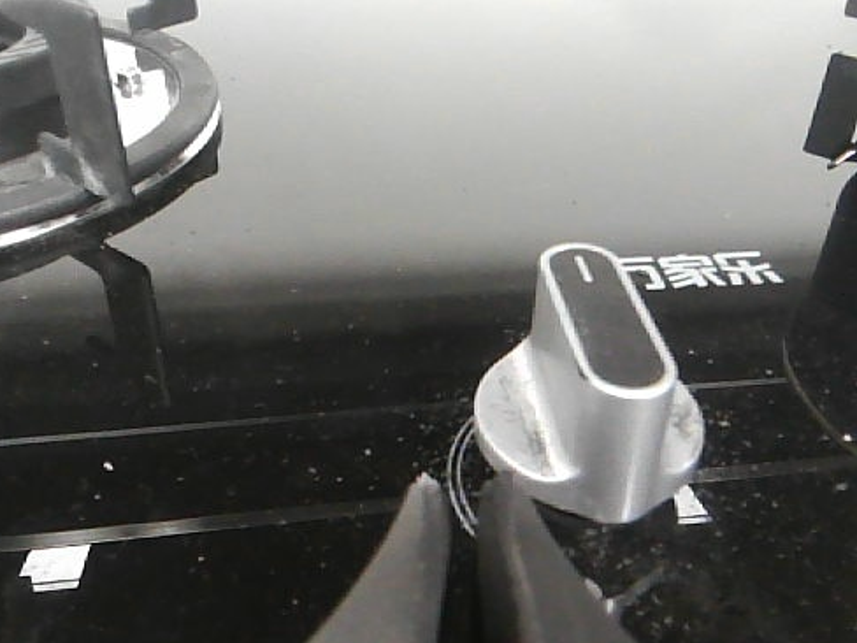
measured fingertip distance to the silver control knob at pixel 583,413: 1.3 in
